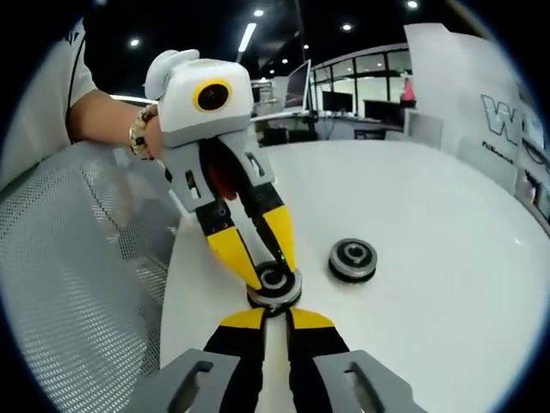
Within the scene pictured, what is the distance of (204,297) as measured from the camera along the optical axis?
132mm

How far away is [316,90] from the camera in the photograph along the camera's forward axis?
433.6 cm

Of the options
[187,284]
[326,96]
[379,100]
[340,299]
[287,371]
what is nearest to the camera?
[287,371]

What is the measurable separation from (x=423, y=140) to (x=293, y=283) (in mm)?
1881

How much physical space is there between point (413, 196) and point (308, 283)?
10.19 inches

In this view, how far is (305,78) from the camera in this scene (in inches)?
24.30

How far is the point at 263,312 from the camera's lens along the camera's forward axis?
0.097 meters

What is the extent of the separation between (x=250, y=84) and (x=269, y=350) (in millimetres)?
189

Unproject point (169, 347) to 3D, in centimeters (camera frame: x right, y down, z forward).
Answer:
(-8.1, 10.4, 8.9)

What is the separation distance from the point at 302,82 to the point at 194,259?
2.596 feet

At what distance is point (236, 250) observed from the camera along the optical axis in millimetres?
114

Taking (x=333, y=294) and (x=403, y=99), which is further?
(x=403, y=99)

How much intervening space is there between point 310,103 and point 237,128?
2.270ft

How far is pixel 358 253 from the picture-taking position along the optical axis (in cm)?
13.7

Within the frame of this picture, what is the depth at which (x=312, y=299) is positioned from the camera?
0.412 feet

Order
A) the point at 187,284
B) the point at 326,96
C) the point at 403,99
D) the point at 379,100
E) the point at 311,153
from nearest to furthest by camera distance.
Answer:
1. the point at 187,284
2. the point at 311,153
3. the point at 403,99
4. the point at 326,96
5. the point at 379,100

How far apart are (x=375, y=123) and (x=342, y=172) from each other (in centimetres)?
203.2

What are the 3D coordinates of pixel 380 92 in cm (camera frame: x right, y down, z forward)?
(207.7, -231.5, 265.1)

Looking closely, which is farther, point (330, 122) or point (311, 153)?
point (330, 122)

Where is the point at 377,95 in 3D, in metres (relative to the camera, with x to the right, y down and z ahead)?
(2.049, -2.303, 2.759)

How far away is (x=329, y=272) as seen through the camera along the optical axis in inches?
5.80

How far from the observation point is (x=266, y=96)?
4.319 m

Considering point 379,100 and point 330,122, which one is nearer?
point 330,122
